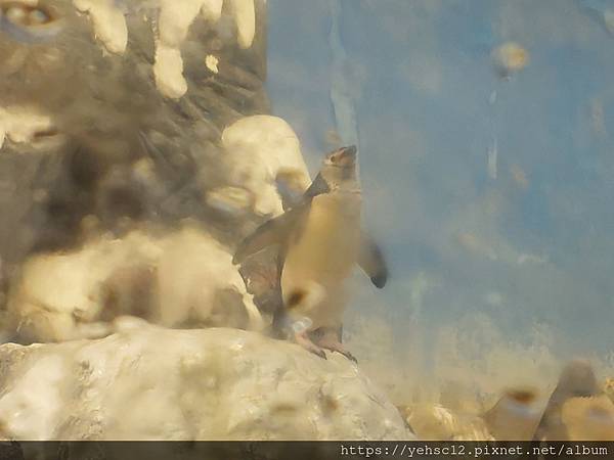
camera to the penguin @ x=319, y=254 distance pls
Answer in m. 2.75
